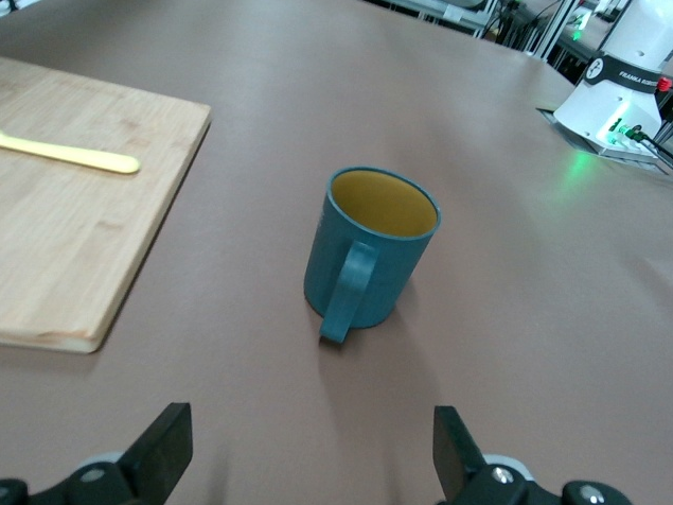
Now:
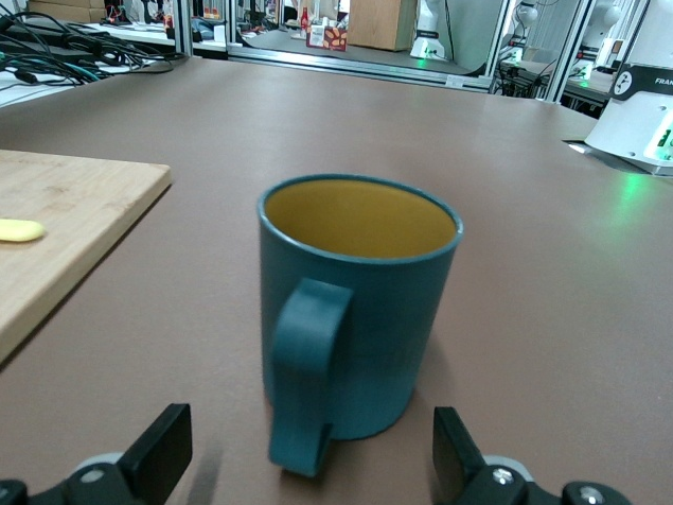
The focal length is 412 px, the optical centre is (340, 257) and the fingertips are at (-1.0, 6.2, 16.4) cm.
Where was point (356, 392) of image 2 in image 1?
[367, 303]
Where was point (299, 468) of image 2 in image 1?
[335, 337]
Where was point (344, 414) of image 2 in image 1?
[358, 313]
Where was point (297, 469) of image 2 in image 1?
[334, 337]
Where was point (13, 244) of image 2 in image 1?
[121, 174]
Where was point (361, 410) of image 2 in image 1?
[367, 313]
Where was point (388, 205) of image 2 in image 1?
[397, 192]
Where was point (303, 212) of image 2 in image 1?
[351, 195]
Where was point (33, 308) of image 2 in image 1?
[151, 230]
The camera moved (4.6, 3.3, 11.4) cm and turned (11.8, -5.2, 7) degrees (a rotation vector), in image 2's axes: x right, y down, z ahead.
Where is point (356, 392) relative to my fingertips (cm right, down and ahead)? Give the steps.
In image 1: (367, 303)
Lens distortion: small
Corrected for the turn = (367, 303) rotated by (-11.8, 5.2, -7) degrees = (418, 387)
Shift in x = 418 - 356 = 62 px
Pixels from centre = 418 - 340 = 78 px
Depth = (focal length · move right - pixels from centre · move ahead) / shift = (412 · 4.6 - 78 · 11.4) / 62 = (1895.2 - 889.2) / 62 = 1006 / 62 = 16.2 cm
Right of the camera = (x - centre x) · depth / focal length = (356 - 340) · 16.2 / 412 = 0.6 cm
Down from the camera = (y - centre y) · depth / focal length = (392 - 257) · 16.2 / 412 = 5.3 cm
From the fingertips = (right, down, depth) - fingertips = (0.6, 5.3, 16.2) - (-1.0, 6.2, 16.4) = (1.6, -0.9, -0.2) cm
If I closed now, would that point be between the fingertips? yes
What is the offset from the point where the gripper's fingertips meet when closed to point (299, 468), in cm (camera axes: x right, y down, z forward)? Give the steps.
In image 1: (335, 337)
Lens distortion: small
Corrected for the turn = (335, 337) rotated by (-11.8, 5.2, -7) degrees = (389, 428)
Shift in x = 389 - 299 = 90 px
Pixels from centre = 389 - 340 = 49 px
Depth = (focal length · move right - pixels from centre · move ahead) / shift = (412 · 4.6 - 49 · 11.4) / 90 = (1895.2 - 558.6) / 90 = 1336.6 / 90 = 14.9 cm
Right of the camera = (x - centre x) · depth / focal length = (299 - 340) · 14.9 / 412 = -1.5 cm
Down from the camera = (y - centre y) · depth / focal length = (468 - 257) · 14.9 / 412 = 7.6 cm
From the fingertips = (right, down, depth) - fingertips = (-1.5, 7.6, 14.9) - (-1.0, 6.2, 16.4) = (-0.5, 1.4, -1.5) cm
If I closed now, would that point be between the fingertips? maybe
